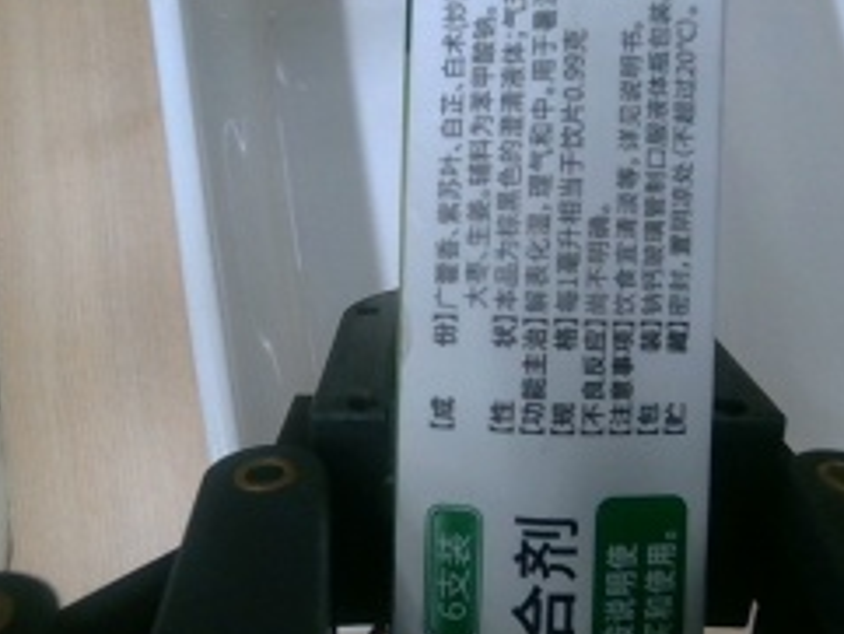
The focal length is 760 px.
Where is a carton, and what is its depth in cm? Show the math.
Position in the image: (562, 250)
Edge pixels: (399, 315), (710, 321)
Size in pixels = √((710 - 399)² + (321 - 315)²) = 311 px
Actual size ≈ 2.9 cm
Distance from the camera = focal length × actual size / size in pixels = 760 × 2.9 / 311 = 7.1 cm
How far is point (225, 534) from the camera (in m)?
0.064
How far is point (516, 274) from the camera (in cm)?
7.1
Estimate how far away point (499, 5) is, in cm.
7.1
